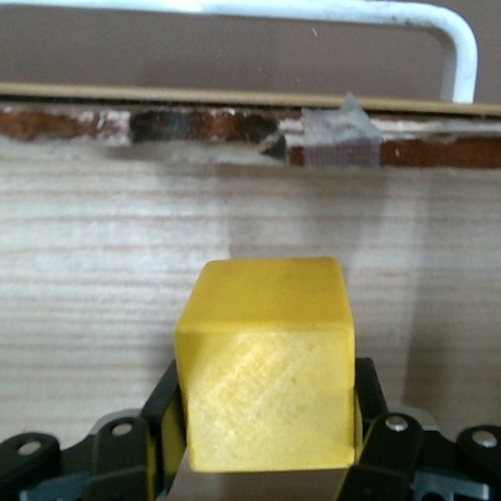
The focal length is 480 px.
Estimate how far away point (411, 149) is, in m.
0.12
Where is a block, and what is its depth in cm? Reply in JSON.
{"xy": [264, 364], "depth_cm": 13.3}
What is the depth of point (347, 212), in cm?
19.5
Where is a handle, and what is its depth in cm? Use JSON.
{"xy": [214, 3], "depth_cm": 14.6}
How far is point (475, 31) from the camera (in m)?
0.29
